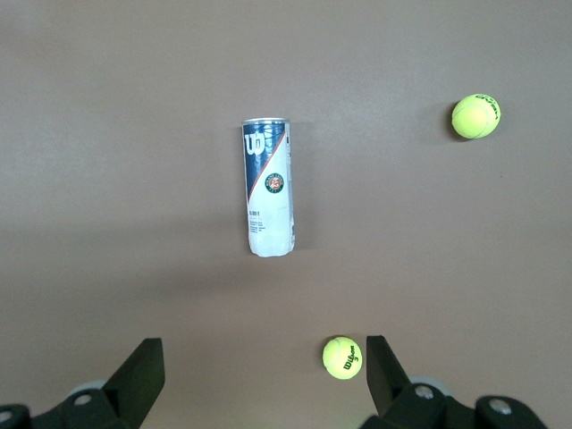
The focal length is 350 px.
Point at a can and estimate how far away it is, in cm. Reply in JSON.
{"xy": [264, 134], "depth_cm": 49.8}
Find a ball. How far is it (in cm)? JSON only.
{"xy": [477, 112], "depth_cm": 51.1}
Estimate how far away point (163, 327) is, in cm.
63.1
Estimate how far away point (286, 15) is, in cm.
54.3
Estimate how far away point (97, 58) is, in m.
0.555
